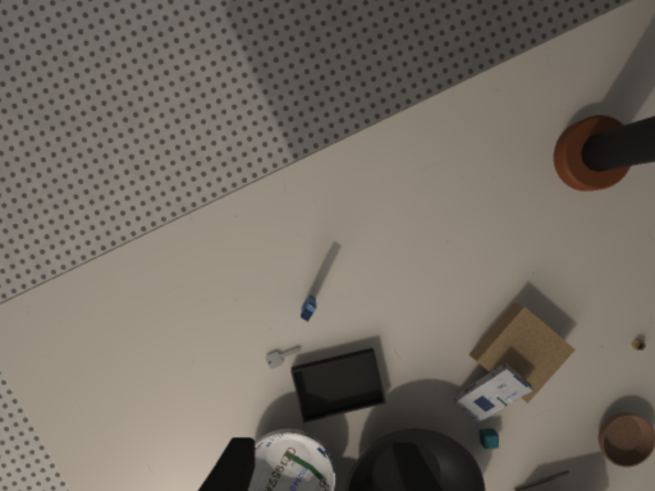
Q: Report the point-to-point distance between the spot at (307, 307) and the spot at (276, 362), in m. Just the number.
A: 0.111
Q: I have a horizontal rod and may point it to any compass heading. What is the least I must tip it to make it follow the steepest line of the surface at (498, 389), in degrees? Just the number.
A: 25
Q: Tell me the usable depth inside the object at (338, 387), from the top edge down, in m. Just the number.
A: 0.013
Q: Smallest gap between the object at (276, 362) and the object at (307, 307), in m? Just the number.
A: 0.050
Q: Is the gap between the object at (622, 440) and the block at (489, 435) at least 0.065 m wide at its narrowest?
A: Yes.
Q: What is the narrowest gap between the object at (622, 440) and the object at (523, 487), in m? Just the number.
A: 0.049
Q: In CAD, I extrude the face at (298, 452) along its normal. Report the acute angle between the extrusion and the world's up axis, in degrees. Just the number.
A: 0
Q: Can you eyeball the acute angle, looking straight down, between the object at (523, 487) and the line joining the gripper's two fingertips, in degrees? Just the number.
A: 20
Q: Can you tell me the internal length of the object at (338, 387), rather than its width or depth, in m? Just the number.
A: 0.104
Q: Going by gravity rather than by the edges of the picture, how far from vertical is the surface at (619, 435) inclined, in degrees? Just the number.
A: 90
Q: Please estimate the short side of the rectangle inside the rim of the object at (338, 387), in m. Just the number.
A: 0.065
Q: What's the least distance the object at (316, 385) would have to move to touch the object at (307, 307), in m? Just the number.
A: 0.068
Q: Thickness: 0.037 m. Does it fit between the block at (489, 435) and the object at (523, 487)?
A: Yes.
